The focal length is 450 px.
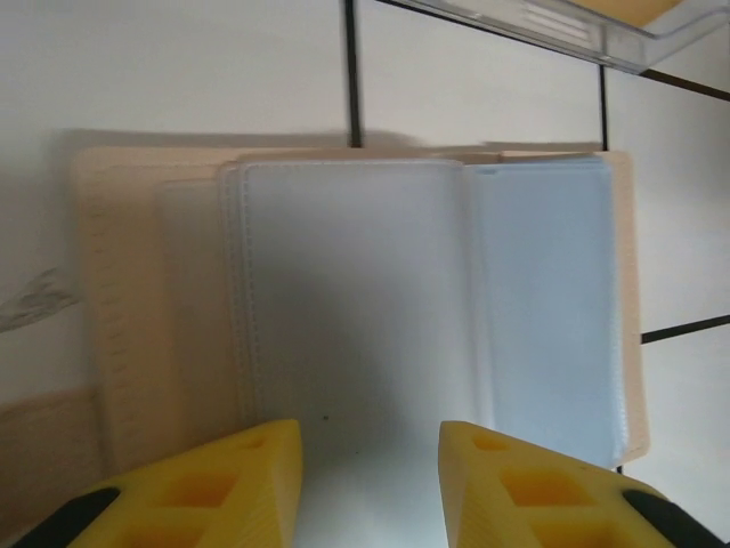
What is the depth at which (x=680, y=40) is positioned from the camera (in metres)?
0.175

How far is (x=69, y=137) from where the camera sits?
0.079m

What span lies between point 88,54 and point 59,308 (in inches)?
1.80

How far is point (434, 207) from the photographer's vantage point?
110 mm

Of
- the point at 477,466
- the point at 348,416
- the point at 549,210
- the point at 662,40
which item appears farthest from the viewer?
the point at 662,40

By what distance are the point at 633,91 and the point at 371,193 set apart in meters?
0.125

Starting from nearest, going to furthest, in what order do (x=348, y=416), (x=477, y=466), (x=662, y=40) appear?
(x=477, y=466), (x=348, y=416), (x=662, y=40)

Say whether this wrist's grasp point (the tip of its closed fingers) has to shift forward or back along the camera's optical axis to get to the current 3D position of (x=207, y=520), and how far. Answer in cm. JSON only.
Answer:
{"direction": "back", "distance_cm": 3.6}

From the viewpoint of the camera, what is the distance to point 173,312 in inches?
3.28

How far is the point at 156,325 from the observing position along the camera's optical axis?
8.1cm

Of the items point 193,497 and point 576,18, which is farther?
point 576,18

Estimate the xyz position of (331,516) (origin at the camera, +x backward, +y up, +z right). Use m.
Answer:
(-0.095, -0.051, -0.007)

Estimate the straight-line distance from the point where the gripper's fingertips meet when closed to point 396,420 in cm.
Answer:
1.2

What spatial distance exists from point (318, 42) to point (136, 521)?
98 millimetres

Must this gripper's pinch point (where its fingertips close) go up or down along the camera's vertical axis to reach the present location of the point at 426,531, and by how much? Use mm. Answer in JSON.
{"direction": "down", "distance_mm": 27}

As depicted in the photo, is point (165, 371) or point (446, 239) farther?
point (446, 239)

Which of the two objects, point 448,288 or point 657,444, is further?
point 657,444

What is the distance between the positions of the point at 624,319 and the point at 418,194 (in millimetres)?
98

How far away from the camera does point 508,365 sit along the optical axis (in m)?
0.121

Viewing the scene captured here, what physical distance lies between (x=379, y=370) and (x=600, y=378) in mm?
83

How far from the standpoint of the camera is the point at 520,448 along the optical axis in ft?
0.251

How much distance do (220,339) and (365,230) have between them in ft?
0.128

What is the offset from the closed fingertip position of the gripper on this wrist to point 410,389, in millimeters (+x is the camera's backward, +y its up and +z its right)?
(-11, 8, 10)

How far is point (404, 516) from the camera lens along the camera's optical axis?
0.104 meters

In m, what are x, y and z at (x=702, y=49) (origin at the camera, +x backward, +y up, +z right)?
(-0.188, 0.096, 0.143)

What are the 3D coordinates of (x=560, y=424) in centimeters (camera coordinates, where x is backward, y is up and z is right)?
(-13.2, -4.3, 5.8)

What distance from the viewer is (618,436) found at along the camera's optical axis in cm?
14.7
